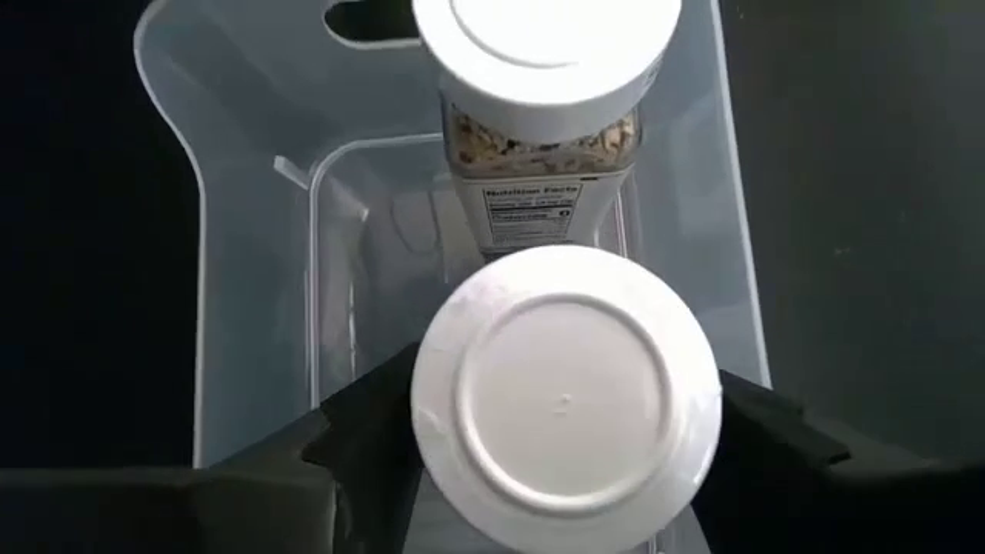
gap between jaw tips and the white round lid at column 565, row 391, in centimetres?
4.1cm
